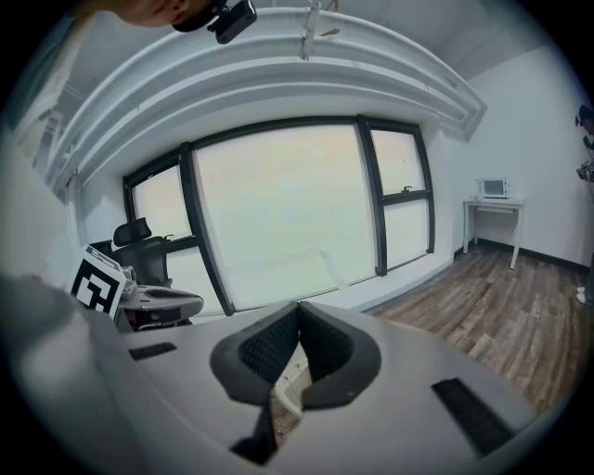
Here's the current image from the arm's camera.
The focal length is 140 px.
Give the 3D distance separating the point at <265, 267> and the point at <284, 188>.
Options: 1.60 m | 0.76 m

0.76 m

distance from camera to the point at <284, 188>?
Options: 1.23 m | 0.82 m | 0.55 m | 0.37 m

1.23 m

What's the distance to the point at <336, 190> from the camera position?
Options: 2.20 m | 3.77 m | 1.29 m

1.29 m

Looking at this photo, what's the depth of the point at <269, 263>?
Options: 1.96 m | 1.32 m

1.32 m

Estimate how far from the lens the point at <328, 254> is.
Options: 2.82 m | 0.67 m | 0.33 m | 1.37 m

1.37 m

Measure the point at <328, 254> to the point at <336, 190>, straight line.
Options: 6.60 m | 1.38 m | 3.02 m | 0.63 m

0.63 m

